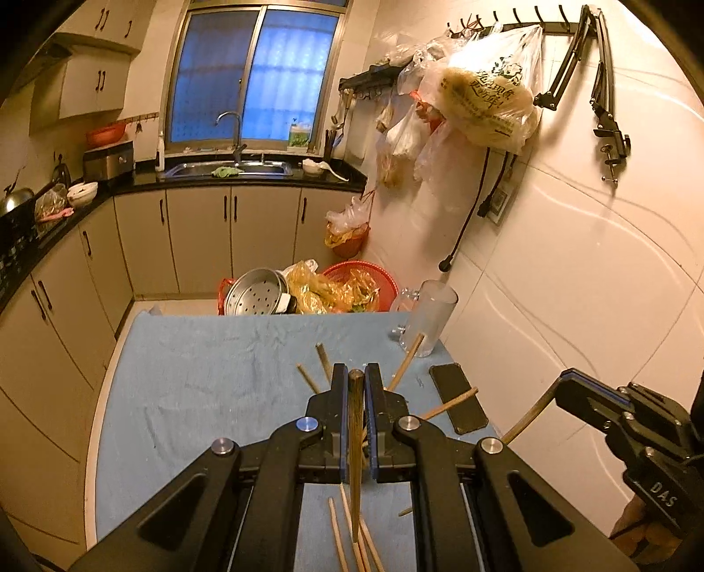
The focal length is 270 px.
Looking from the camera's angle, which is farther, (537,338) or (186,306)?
(186,306)

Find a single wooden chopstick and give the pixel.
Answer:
(354, 462)

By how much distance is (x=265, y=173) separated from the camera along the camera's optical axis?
1281 millimetres

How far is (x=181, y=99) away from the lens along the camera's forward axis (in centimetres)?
119.5

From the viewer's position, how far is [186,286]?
1.451m

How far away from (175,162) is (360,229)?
1.363m

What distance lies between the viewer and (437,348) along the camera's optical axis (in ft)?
1.962

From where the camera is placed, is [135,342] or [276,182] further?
[276,182]

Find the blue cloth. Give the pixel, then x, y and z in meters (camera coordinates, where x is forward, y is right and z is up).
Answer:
(198,387), at (0.387, -0.259, -0.143)

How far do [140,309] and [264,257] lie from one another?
916mm

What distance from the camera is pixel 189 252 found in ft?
4.331

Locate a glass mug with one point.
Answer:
(429,317)

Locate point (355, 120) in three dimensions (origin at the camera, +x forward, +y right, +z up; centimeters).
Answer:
(139.3, 2.1, 112.1)

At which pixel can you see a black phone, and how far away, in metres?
[467,417], 0.446 metres

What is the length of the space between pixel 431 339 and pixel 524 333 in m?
0.218

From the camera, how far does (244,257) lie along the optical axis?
1456 millimetres

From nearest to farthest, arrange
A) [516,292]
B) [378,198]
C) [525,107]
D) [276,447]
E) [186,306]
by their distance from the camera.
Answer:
[276,447] → [525,107] → [516,292] → [378,198] → [186,306]

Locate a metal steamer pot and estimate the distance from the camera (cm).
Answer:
[255, 297], 90.0 cm

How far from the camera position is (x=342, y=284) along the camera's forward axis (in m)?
1.033

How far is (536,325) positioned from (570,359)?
111 millimetres

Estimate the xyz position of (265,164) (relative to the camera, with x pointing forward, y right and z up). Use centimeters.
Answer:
(146.7, -53.5, 85.9)

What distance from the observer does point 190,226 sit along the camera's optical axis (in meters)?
1.227
